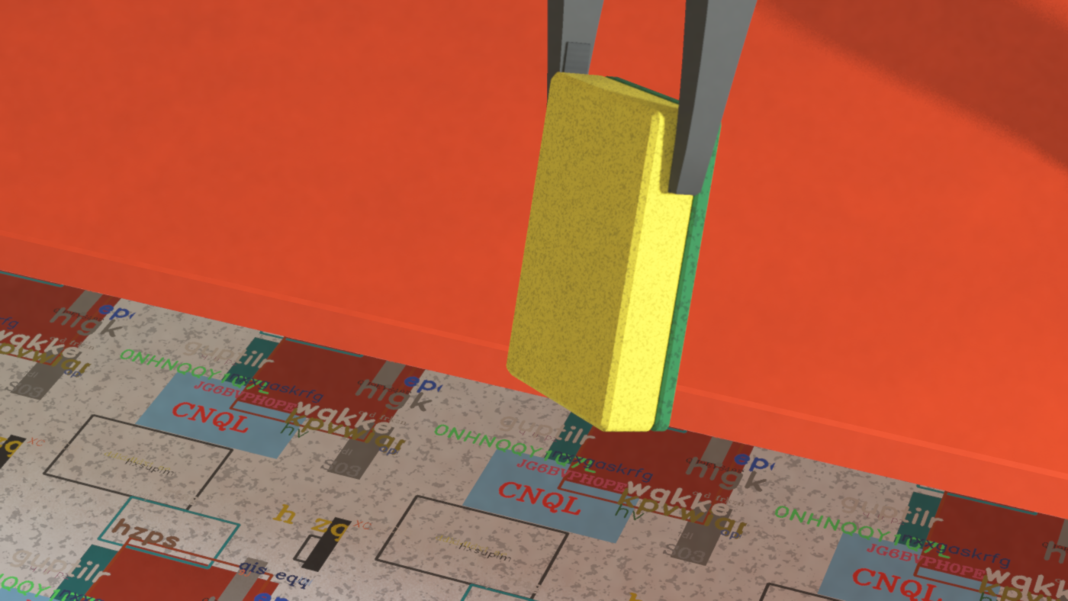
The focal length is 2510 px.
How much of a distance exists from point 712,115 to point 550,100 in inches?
3.23

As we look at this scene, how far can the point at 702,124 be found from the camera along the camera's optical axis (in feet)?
2.740

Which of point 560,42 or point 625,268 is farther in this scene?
point 560,42

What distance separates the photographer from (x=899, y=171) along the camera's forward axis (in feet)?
4.592

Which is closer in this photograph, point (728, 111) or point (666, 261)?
point (666, 261)

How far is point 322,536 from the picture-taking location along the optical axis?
221.1cm

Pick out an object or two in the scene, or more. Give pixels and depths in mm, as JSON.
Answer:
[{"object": "sponge", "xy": [607, 256], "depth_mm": 861}]

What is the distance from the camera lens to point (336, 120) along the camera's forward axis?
4.728 feet

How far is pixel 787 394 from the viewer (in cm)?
123.3

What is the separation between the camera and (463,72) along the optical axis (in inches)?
58.49

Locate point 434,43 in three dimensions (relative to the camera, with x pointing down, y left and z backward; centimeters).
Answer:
(-15.5, 6.0, -151.4)

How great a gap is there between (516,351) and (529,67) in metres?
0.598

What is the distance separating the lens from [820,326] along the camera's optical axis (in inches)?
50.40

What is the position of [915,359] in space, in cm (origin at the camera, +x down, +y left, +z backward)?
(3.0, -19.1, -125.7)

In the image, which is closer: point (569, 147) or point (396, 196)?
point (569, 147)

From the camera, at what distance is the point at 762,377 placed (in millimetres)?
1245

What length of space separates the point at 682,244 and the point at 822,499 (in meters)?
1.429

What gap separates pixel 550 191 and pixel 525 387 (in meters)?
0.387
